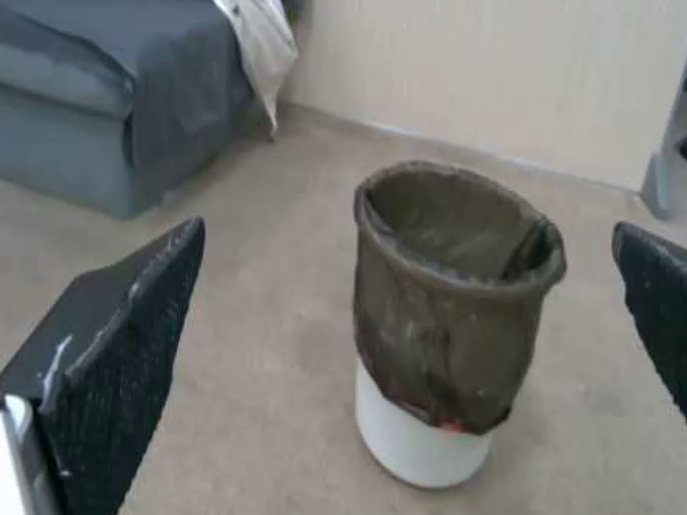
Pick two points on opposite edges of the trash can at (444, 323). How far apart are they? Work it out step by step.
True size: about 20.9 cm
Opposite edges: (354, 323), (537, 325)
Apparent size = sqrt((537 - 354)^2 + (325 - 323)^2) = 183 px
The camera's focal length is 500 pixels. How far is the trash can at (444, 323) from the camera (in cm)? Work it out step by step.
Depth = focal length * true size / apparent size = 500 * 20.9 / 183 = 57.1 cm
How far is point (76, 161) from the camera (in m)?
0.946
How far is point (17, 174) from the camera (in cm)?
99.4
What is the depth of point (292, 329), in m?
0.823
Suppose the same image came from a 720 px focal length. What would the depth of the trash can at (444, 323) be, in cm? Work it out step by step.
Depth = focal length * true size / apparent size = 720 * 20.9 / 183 = 82.2 cm
